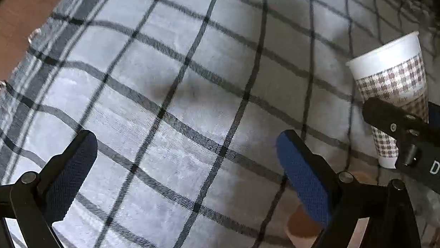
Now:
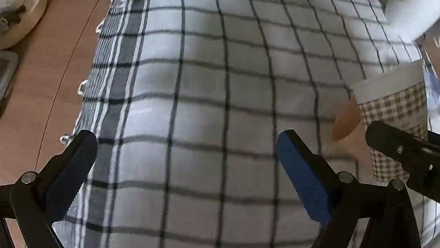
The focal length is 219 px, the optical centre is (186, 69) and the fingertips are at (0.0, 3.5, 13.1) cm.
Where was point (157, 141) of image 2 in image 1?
[68, 123]
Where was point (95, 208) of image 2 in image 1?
out of view
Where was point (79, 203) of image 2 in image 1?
out of view
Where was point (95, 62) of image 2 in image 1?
[54, 11]
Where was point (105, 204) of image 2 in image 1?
[7, 165]
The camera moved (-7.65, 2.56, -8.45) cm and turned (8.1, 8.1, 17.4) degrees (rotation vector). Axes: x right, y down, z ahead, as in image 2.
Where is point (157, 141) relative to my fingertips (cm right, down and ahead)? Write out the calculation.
Match in image 1: (68, 123)
Lens distortion: too large to triangulate
Estimated depth ≈ 23.3 cm
Right of the camera ≈ -3.2 cm
Down from the camera ≈ 8.1 cm
Offset = (right, down, depth) - fingertips = (-3.2, 8.1, 23.3) - (0.0, 3.5, 13.1) = (-3.2, 4.6, 10.2) cm
If I closed now, would that point be between the fingertips? no
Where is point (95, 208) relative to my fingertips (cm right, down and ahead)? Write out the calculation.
Match in image 1: out of view, so can't triangulate
Estimated depth ≈ 19.2 cm
Right of the camera ≈ -10.2 cm
Down from the camera ≈ 15.6 cm
Offset = (right, down, depth) - fingertips = (-10.2, 15.6, 19.2) - (0.0, 3.5, 13.1) = (-10.2, 12.1, 6.1) cm
If I closed now, would that point be between the fingertips? no
